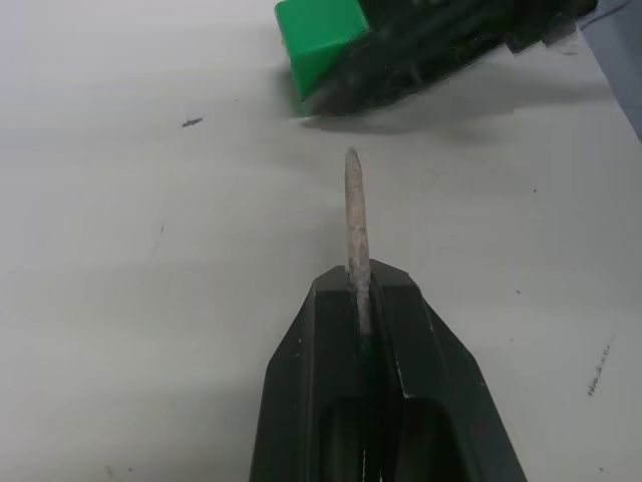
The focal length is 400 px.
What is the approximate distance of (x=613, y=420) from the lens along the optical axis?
0.313 ft

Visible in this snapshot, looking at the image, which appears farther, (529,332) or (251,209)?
(251,209)

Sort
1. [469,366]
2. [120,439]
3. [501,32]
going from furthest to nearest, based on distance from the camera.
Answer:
[501,32], [120,439], [469,366]

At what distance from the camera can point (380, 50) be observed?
0.394ft

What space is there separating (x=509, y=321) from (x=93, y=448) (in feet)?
0.36

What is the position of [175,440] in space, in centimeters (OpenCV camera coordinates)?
(-3.6, 4.9, 9.5)

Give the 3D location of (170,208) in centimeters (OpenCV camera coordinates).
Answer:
(-4.9, -1.0, 12.8)

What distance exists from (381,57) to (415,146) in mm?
32

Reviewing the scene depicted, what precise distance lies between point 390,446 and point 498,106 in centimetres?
13.1

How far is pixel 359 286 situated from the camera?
8.0 centimetres

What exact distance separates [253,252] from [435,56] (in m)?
0.08

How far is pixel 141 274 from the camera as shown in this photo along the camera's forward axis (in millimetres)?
117

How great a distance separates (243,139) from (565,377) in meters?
0.12

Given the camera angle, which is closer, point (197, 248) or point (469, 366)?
point (469, 366)

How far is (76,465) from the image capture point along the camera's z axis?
9.3 centimetres

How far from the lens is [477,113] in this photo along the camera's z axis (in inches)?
5.73

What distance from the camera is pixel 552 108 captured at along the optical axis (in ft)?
0.48

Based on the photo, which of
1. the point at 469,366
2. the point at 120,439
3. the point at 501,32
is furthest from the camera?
the point at 501,32

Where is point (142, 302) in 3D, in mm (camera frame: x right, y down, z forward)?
(-51, 18, 113)

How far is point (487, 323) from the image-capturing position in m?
0.11

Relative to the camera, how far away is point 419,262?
0.12 metres

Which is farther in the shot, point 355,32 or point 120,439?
point 355,32
